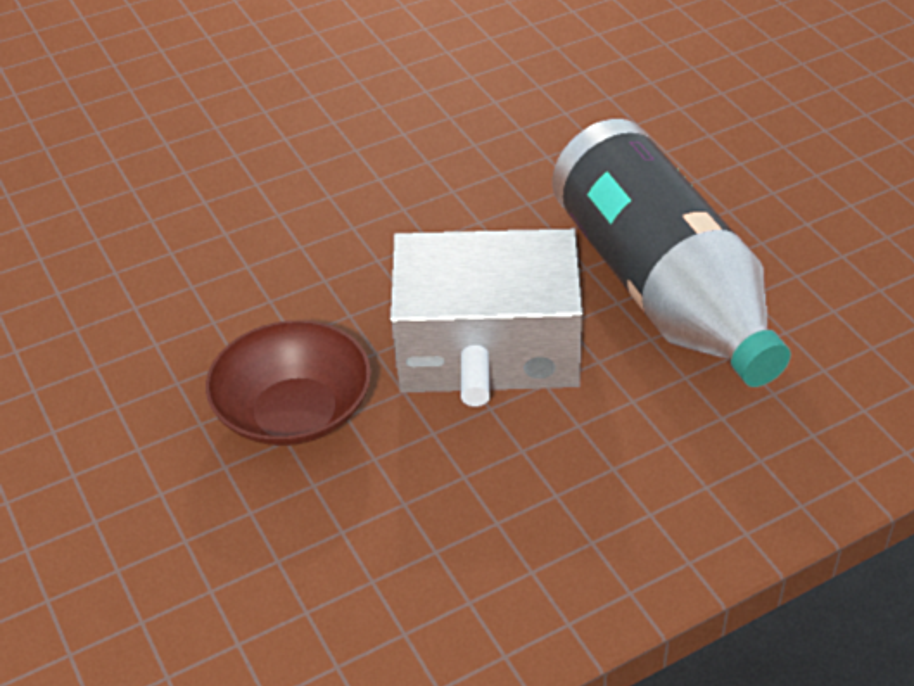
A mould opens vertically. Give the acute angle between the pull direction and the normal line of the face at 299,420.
0 deg.
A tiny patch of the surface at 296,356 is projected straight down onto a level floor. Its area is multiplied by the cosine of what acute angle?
43 deg.
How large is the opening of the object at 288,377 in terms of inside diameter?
8 cm.
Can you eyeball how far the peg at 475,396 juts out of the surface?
3 cm.
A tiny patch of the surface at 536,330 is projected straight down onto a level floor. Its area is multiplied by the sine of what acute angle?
0 deg.
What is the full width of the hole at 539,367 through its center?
2 cm.
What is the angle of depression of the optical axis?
45 deg.
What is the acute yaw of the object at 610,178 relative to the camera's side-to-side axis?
66 deg.
